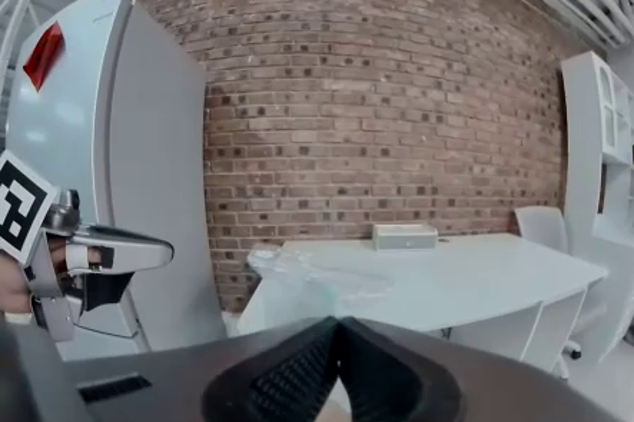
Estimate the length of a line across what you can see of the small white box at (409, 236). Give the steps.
Physical size: about 26.2 cm
Edges: (372, 236), (437, 236)
Size in the image = 437 - 372 = 65 px
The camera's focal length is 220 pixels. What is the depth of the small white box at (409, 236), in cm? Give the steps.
Depth = focal length * physical size / size in the image = 220 * 26.2 / 65 = 88.7 cm
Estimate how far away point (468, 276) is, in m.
0.61
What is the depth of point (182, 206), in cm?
64.9
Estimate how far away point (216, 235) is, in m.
0.92
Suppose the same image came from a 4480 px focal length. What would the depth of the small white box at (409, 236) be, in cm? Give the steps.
Depth = focal length * physical size / size in the image = 4480 * 26.2 / 65 = 1805.8 cm
